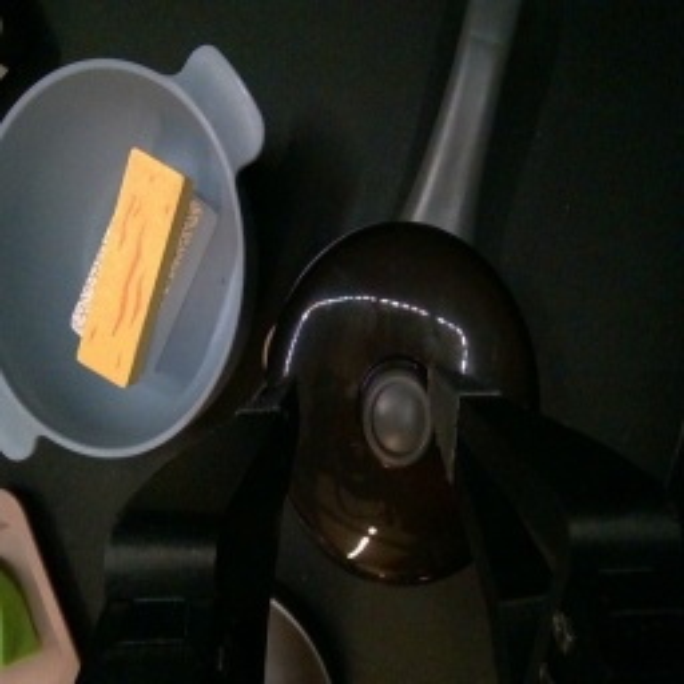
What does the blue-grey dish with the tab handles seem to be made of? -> It seems to be made of plastic.
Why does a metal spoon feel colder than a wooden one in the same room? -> Metal conducts heat away from your hand faster than wood does, so it feels colder at the same temperature.
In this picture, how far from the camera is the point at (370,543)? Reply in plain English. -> Looks like 15.8 cm.
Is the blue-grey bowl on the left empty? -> No, it isn't.
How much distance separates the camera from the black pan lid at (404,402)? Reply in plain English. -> Depth: 14.4 cm.
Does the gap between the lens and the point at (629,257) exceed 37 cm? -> nope
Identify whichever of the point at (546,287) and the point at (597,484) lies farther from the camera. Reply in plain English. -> The point at (546,287) is farther.
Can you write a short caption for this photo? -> A gripper reaches over a dark, shiny lid beside a blue-grey dish holding a yellow block.
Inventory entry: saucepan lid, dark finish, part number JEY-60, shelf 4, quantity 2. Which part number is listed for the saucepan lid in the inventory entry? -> The listed part number is JEY-60.
